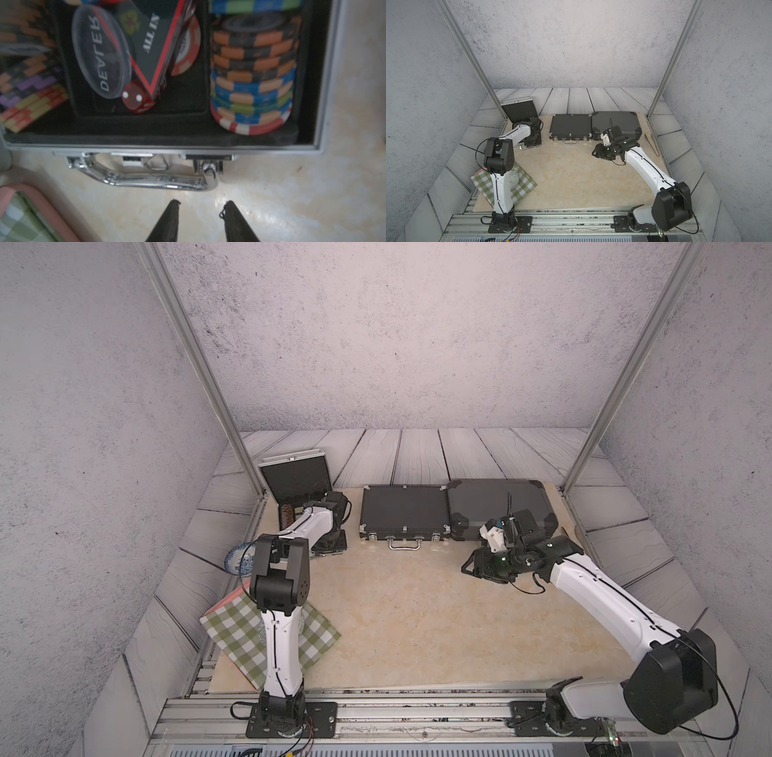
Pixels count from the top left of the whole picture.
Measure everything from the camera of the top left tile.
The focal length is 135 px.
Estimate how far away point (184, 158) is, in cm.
8.0
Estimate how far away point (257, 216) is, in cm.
10.3
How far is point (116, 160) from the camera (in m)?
0.123
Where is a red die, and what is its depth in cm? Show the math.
Location: (134, 99)
Edges: (125, 105), (146, 91)
Size in the image = √((146 - 125)² + (105 - 91)²) = 25 px
Real size ≈ 1.7 cm
Distance = focal length × real size / size in the image = 135 × 1.7 / 25 = 9.2 cm
